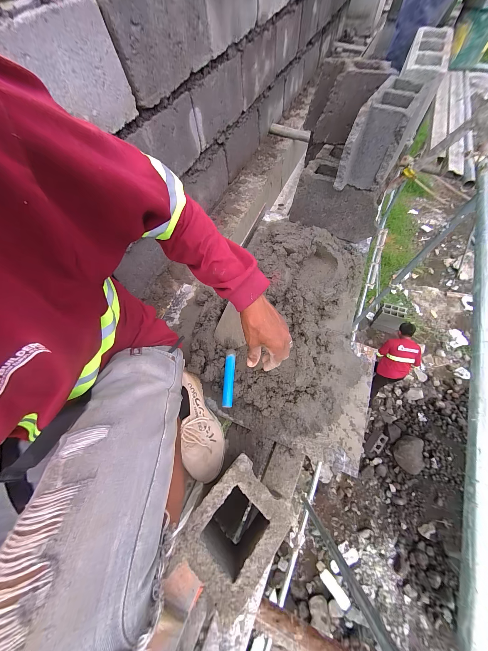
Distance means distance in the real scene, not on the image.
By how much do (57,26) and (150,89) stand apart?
0.814ft

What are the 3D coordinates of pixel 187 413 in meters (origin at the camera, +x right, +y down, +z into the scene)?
(-0.137, 0.214, 0.525)

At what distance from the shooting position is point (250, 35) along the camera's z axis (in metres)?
0.957

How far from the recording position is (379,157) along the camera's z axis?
650 mm

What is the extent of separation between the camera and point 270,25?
42.75 inches

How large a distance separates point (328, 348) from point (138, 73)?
924 mm

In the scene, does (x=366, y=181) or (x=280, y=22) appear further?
(x=280, y=22)

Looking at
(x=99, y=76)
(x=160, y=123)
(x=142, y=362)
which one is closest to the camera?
(x=142, y=362)

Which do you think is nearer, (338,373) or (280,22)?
(338,373)

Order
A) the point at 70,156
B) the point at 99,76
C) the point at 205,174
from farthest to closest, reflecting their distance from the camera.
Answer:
the point at 205,174, the point at 99,76, the point at 70,156

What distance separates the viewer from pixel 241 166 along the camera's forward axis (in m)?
1.306

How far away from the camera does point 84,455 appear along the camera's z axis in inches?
9.00

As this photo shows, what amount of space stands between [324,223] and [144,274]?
764 millimetres

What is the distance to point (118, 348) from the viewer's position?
352 millimetres

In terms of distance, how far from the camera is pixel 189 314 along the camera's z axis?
74.6 cm

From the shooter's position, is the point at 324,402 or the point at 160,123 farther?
the point at 160,123

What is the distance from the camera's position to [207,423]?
0.545 m

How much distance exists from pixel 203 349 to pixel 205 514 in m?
0.355

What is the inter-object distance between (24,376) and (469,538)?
884mm

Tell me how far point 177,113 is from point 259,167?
0.778 metres

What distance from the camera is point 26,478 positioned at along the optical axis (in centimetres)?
33.4

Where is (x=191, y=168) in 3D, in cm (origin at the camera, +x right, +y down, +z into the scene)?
(-22.1, -65.7, 90.4)

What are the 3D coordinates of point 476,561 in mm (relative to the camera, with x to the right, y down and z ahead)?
(505, 511, 467)
